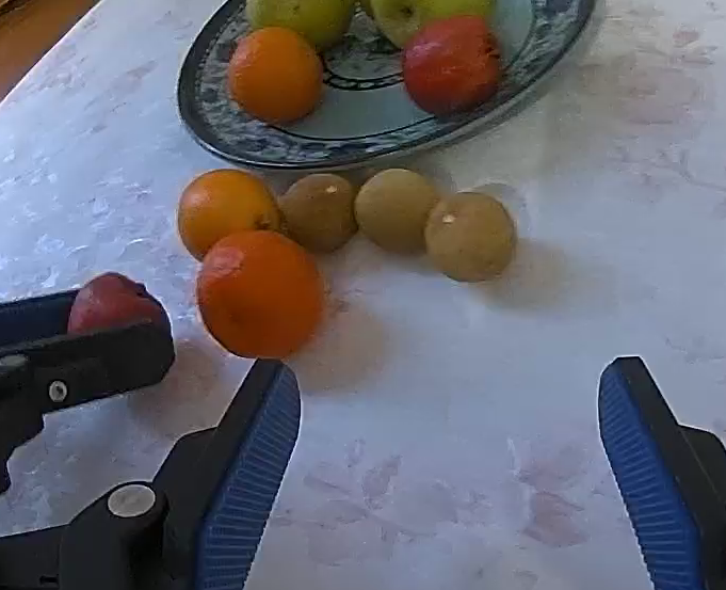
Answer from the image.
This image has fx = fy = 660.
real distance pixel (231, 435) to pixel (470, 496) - 7.3 cm
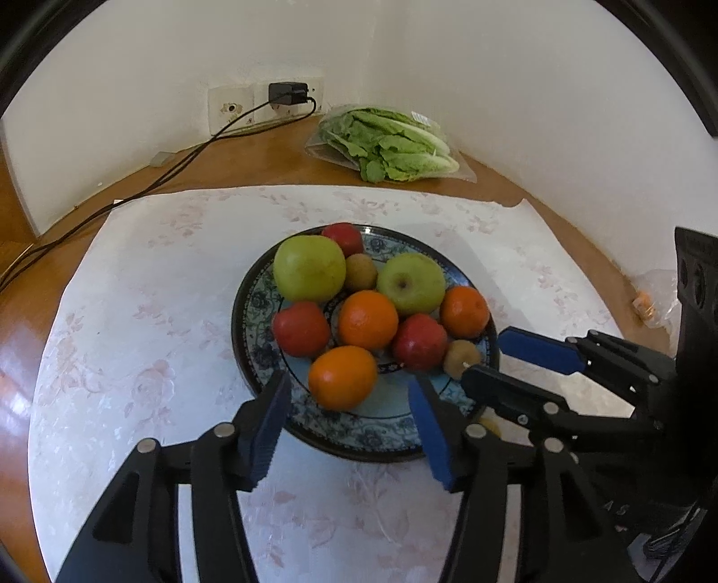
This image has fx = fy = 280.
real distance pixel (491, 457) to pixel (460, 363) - 9.2 cm
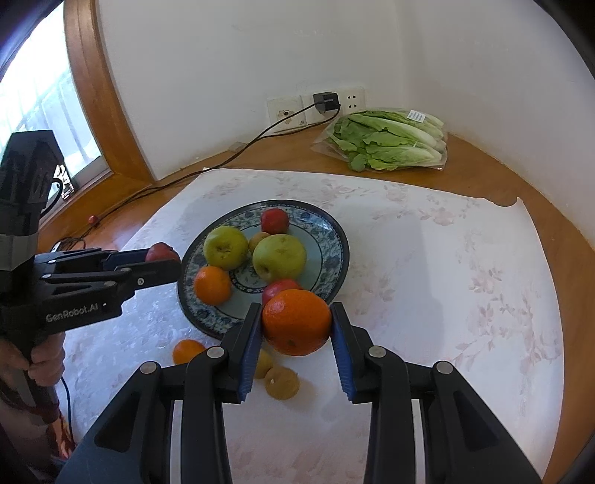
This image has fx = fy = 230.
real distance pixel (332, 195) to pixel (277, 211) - 9.8 cm
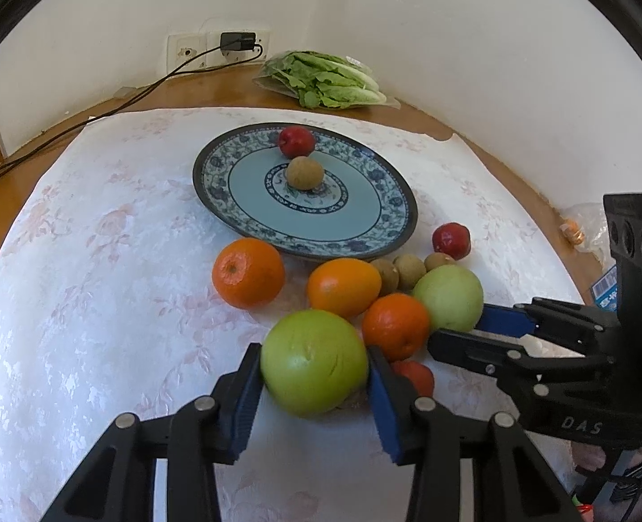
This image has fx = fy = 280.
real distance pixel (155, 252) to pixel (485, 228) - 31.1 cm
